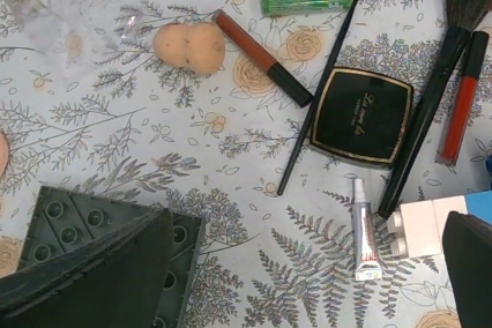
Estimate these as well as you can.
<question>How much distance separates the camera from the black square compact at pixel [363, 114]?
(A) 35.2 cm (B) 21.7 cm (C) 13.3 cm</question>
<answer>(A)</answer>
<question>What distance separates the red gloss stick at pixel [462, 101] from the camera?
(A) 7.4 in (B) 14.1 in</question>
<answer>(B)</answer>
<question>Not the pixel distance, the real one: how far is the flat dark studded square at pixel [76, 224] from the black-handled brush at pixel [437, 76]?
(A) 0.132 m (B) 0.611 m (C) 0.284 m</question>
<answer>(C)</answer>
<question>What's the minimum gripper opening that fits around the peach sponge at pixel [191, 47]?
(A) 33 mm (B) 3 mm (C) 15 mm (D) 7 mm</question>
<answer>(A)</answer>
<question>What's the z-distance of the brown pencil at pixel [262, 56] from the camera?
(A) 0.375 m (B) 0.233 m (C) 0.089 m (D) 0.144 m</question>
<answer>(A)</answer>
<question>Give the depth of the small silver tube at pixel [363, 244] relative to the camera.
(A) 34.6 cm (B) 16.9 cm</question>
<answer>(A)</answer>
